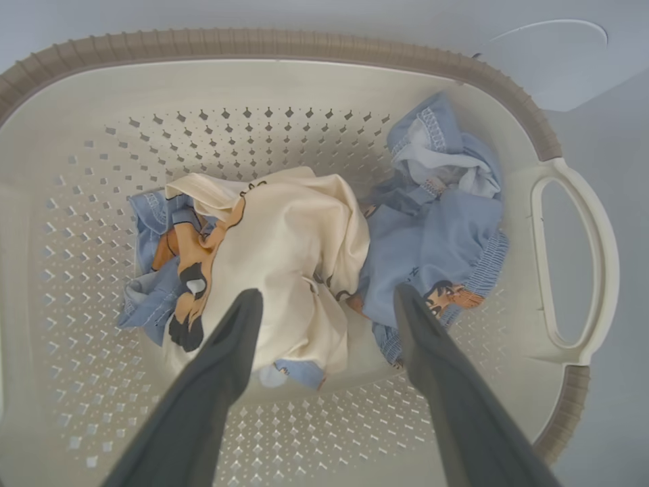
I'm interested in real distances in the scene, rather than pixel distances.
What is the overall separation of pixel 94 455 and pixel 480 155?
0.234 m

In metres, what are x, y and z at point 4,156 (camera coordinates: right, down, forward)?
(-0.126, -0.034, 0.130)

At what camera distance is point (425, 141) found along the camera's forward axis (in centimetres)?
15.2

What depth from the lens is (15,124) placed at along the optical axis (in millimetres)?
128

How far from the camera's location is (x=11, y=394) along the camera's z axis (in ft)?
0.437

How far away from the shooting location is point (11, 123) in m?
0.127

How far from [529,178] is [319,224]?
11.3 centimetres

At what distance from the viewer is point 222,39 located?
0.143 metres

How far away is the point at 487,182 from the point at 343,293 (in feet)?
0.322

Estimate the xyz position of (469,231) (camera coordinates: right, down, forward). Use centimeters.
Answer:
(6.7, -0.5, 15.1)

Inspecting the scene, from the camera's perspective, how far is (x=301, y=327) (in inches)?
6.19

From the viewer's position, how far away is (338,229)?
0.170 metres

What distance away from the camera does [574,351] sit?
6.17 inches

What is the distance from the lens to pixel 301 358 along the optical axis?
0.528 feet

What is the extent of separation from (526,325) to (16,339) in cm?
24.4

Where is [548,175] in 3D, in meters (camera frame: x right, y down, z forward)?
(0.115, -0.035, 0.165)

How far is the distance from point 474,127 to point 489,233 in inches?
2.24

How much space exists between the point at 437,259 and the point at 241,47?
0.132 m

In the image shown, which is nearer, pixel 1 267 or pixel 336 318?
pixel 1 267
